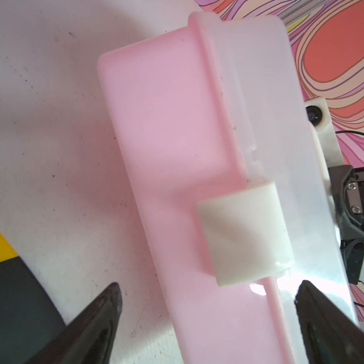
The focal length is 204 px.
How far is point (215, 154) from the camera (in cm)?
12.1
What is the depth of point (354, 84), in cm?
58.4
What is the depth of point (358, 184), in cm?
20.8
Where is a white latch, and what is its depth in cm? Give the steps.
Position in the image: (246, 234)
Endpoints: (234, 192), (257, 280)
Apparent size = √((257 − 234)² + (280 − 192)²) = 91 px
True size ≈ 4.9 cm
Distance from the camera = focal length × true size / apparent size = 204 × 4.9 / 91 = 11.0 cm
